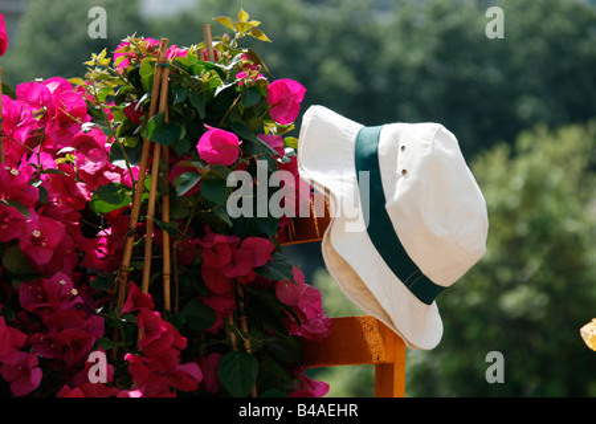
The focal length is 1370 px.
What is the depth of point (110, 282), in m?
1.625
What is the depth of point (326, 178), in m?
1.611
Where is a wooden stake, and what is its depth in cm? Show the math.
Pixel: (138, 195)
Edges: (111, 357), (164, 39)
Size in pixels = √((164 - 111)² + (357 - 39)²) = 322 px
Physical size ≈ 37.7 cm
Depth = focal length · physical size / size in pixels = 1370 · 37.7 / 322 = 160.4 cm
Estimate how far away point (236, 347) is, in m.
1.619
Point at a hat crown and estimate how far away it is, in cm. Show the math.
Pixel: (432, 199)
Edges: (405, 123), (458, 277)
Size in pixels = √((458 - 405)² + (277 - 123)²) = 163 px
Physical size ≈ 19.0 cm
Depth = focal length · physical size / size in pixels = 1370 · 19.0 / 163 = 159.7 cm
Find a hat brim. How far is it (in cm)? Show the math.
Pixel: (354, 236)
Edges: (306, 111), (412, 347)
Size in pixels = √((412 - 306)² + (347 - 111)²) = 259 px
Physical size ≈ 30.6 cm
Depth = focal length · physical size / size in pixels = 1370 · 30.6 / 259 = 161.9 cm
